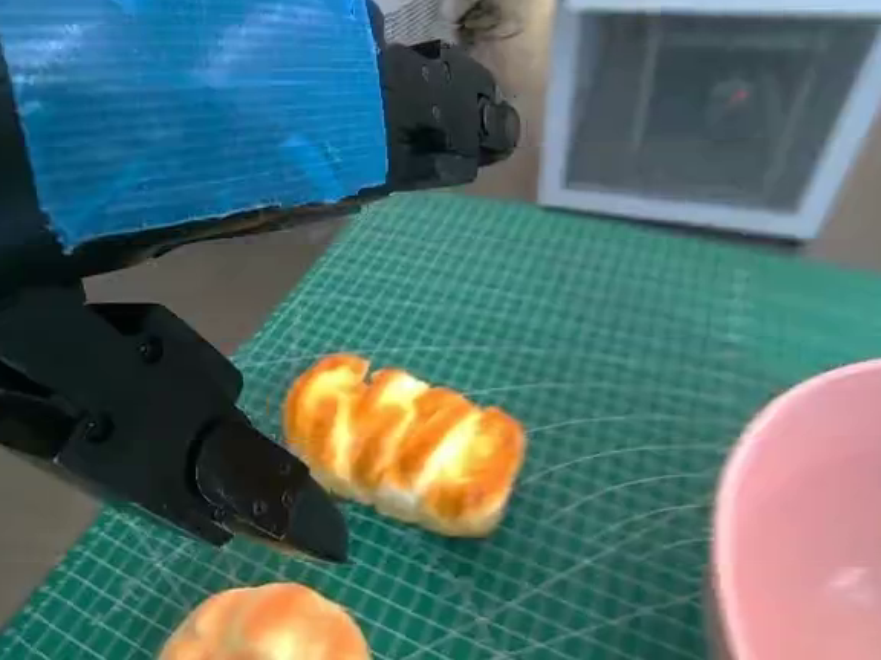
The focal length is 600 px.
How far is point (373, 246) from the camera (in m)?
0.42
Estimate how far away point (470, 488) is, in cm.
24.3
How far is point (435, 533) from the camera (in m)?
0.26
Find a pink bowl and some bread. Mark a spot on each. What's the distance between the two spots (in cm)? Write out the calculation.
Pink bowl: pixel (797, 511), depth: about 20.4 cm
Bread: pixel (399, 445), depth: about 25.4 cm
Difference in the image plane: about 13.6 cm
Depth difference = 25.4 - 20.4 = 5.0 cm
Distance = sqrt(difference in the image plane^2 + depth difference^2) = sqrt(13.6^2 + 5.0^2) = 14.5 cm
